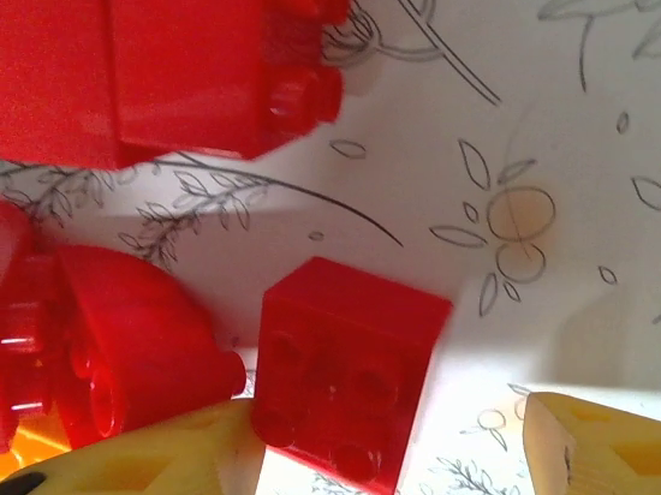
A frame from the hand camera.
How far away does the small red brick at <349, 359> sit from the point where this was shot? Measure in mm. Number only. 82
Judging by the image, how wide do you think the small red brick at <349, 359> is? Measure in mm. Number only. 30
